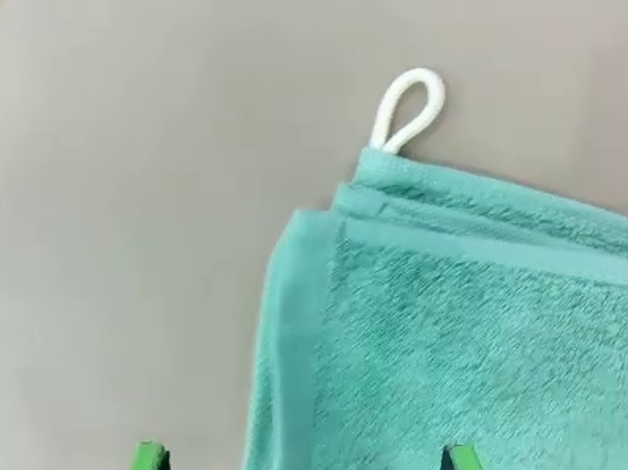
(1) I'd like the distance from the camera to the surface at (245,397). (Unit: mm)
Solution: 234 millimeters
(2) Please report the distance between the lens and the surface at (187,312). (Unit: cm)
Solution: 24.1 centimeters
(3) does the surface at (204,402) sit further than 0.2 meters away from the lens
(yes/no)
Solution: yes
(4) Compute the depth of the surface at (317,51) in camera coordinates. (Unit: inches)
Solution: 8.0 inches
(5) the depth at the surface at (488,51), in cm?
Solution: 17.8 centimeters
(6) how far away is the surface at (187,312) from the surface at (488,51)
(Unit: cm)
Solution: 16.0 centimeters
